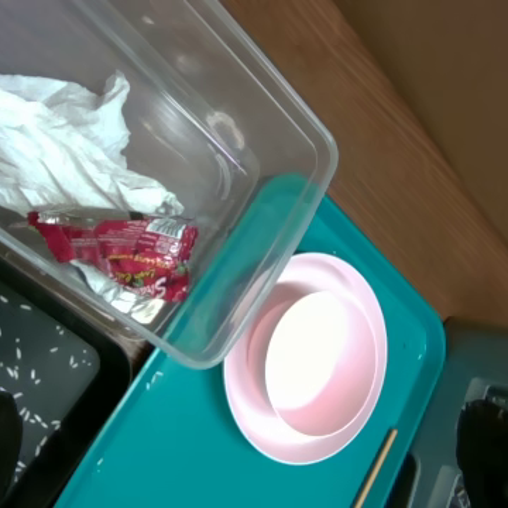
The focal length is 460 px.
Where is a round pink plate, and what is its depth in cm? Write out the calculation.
Pixel: (316, 273)
Edge pixels: (257, 449), (366, 283)
Apparent size = sqrt((366 - 257)^2 + (449 - 283)^2) = 199 px
Physical size: about 18.5 cm
Depth = focal length * physical size / apparent size = 460 * 18.5 / 199 = 42.8 cm
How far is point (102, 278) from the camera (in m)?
0.307
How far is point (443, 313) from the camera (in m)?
0.549
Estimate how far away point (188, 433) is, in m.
0.366
